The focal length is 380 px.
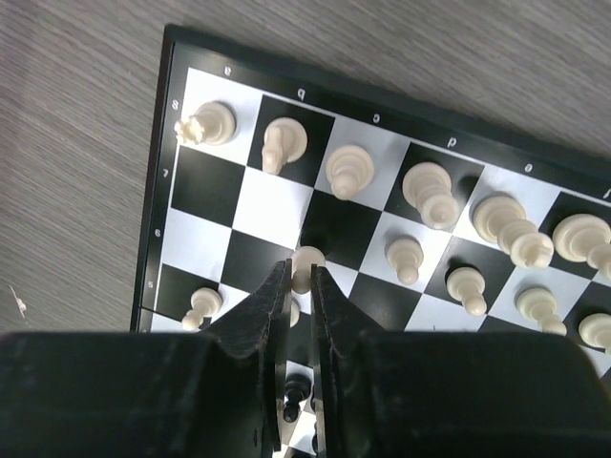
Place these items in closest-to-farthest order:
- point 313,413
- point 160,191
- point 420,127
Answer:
point 420,127 < point 160,191 < point 313,413

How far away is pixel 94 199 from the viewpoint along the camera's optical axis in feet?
0.662

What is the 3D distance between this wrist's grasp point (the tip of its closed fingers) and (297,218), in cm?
3.0

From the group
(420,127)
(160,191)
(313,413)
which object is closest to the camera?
(420,127)

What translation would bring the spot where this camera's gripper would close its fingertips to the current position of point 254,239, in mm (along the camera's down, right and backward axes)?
(-13, -22, -27)

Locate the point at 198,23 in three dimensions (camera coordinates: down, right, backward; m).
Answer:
(-0.089, -0.047, -0.161)

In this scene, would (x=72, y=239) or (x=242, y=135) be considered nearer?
(x=242, y=135)

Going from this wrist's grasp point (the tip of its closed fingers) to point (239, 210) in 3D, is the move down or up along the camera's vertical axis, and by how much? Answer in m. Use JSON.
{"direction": "up", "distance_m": 0.026}

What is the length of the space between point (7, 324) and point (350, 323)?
0.270 metres

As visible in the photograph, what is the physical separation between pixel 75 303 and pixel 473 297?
8.95 inches

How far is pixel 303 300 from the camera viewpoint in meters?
0.185

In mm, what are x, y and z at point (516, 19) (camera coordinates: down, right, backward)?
(-81, 81, -143)

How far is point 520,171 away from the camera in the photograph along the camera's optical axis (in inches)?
5.78

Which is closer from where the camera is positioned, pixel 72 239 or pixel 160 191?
pixel 160 191

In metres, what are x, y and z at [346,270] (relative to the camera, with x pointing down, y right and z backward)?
(0.020, 0.018, -0.175)

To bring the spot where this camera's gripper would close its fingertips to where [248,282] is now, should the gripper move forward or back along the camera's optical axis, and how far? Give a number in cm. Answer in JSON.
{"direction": "forward", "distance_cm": 3.7}

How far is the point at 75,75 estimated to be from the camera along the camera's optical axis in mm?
178

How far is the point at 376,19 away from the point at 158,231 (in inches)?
5.39

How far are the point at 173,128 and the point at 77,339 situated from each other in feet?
0.476

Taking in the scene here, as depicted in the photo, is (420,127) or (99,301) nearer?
(420,127)

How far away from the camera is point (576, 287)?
0.528ft

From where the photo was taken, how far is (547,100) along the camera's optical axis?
151 millimetres

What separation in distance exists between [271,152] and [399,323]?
10.5 centimetres

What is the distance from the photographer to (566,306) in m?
0.165

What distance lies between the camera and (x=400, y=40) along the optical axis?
0.496ft

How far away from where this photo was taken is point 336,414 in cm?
6.2

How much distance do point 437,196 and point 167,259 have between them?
135mm
